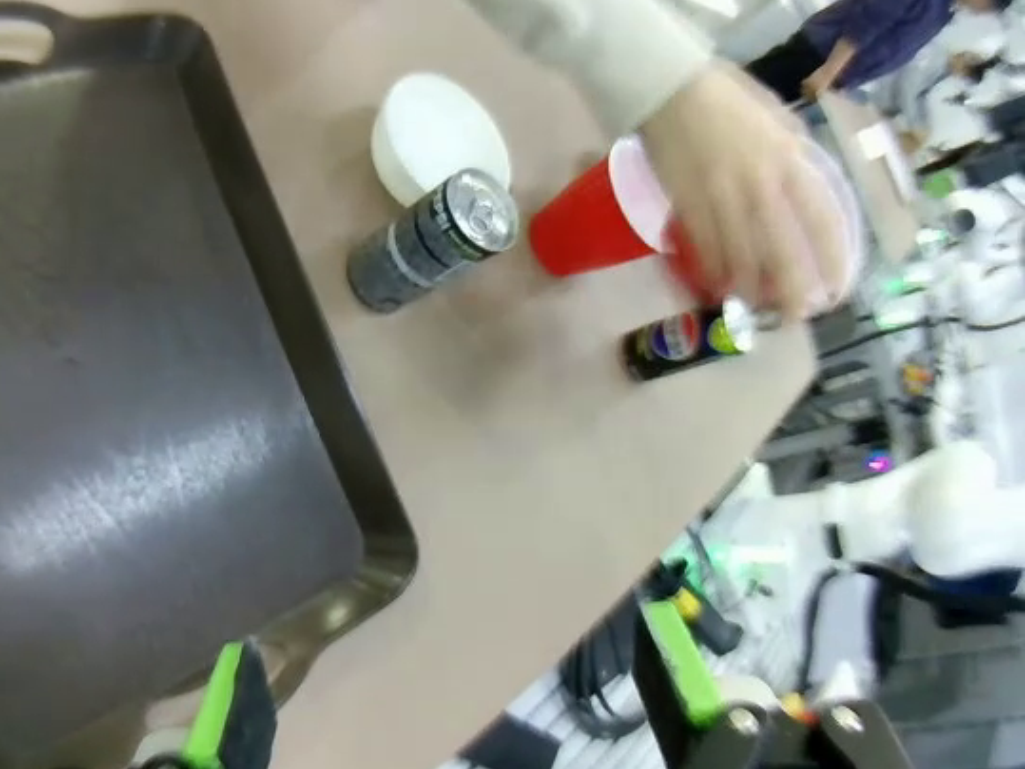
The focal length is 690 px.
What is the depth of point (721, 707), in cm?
9.0
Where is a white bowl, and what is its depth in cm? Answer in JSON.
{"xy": [430, 136], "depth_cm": 45.7}
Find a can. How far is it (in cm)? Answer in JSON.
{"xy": [464, 221], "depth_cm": 36.3}
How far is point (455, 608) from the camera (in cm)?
43.4
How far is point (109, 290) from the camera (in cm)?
34.3
